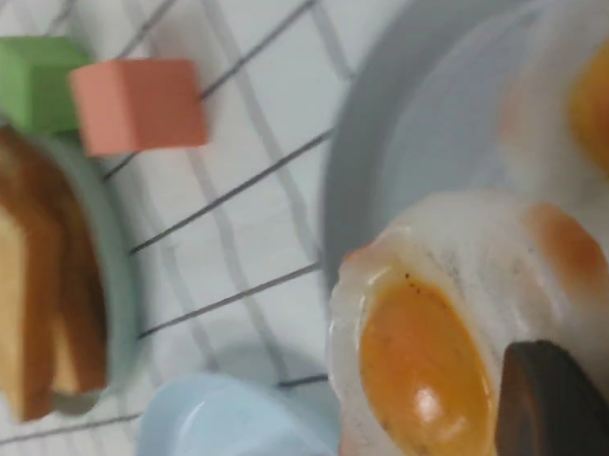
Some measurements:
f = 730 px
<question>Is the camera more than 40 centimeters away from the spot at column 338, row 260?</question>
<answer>nope</answer>
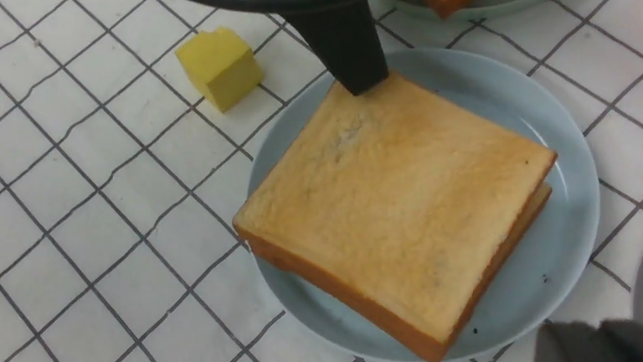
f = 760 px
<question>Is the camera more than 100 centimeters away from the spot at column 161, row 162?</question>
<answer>nope</answer>
